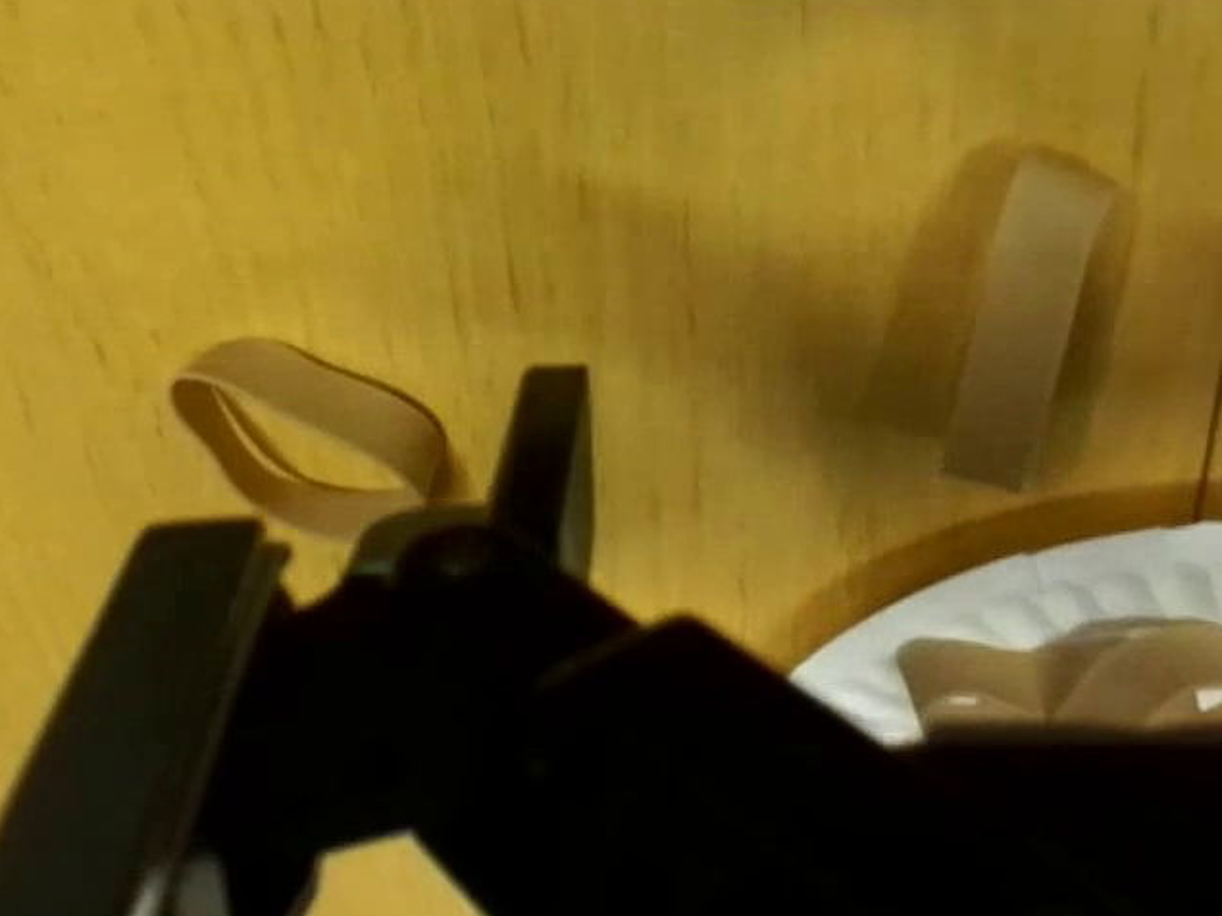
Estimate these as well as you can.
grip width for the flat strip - 1.3cm
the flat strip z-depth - 20.2cm
